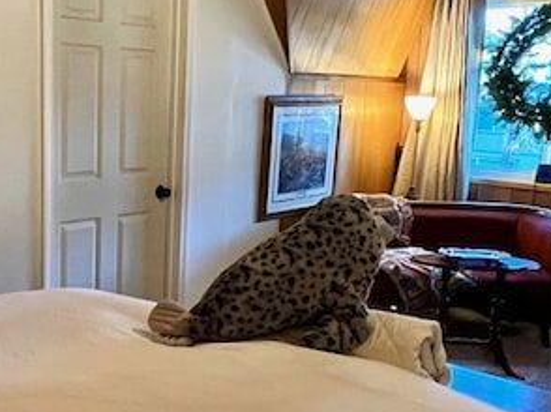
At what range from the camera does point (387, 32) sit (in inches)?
195

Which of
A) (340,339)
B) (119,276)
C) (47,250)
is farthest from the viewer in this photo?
(119,276)

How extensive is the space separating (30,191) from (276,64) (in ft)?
5.96

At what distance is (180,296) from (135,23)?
4.64ft

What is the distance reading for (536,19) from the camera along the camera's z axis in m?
4.83

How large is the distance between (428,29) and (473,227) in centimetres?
146

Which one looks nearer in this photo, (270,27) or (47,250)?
(47,250)

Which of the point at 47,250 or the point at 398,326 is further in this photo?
the point at 47,250

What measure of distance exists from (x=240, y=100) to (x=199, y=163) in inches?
18.6

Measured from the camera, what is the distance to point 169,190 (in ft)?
12.0

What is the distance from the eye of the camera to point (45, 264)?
2.98 m

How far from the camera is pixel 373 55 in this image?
4.98 meters

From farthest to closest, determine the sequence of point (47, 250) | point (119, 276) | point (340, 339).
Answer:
1. point (119, 276)
2. point (47, 250)
3. point (340, 339)

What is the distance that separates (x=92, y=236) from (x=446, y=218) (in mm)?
2460

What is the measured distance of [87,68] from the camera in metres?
3.18

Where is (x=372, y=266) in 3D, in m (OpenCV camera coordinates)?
(0.24, 0.16, 1.91)

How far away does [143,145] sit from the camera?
3526 millimetres

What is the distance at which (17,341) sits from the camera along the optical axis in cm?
171

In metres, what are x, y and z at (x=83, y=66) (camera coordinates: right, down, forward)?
(-0.87, -0.63, 3.16)

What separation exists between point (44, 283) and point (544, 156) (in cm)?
351

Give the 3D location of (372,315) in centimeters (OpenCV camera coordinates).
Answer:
(24, 28, 191)

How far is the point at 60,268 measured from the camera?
10.4ft

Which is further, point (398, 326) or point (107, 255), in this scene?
point (107, 255)
